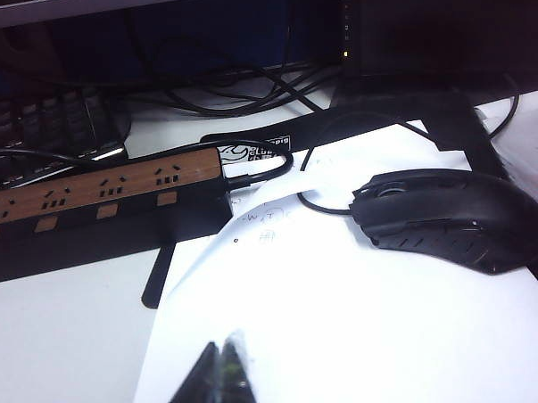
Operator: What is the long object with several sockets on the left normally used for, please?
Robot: Powering several electrical devices
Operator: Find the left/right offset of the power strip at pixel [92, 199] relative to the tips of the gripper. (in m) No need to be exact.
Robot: 0.12 to the left
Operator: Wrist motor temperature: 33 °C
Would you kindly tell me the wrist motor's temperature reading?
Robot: 33 °C
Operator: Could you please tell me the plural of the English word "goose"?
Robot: Geese
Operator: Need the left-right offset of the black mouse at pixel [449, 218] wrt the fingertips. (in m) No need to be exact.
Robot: 0.12 to the right
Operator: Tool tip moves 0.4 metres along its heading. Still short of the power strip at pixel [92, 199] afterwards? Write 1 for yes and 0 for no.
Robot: 0
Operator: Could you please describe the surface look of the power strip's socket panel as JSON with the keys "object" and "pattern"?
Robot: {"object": "power strip socket panel", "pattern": "brown, wood-like"}
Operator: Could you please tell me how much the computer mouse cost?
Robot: Sorry, the photo can't show that.
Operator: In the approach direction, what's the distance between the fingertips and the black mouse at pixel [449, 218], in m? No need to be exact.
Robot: 0.14
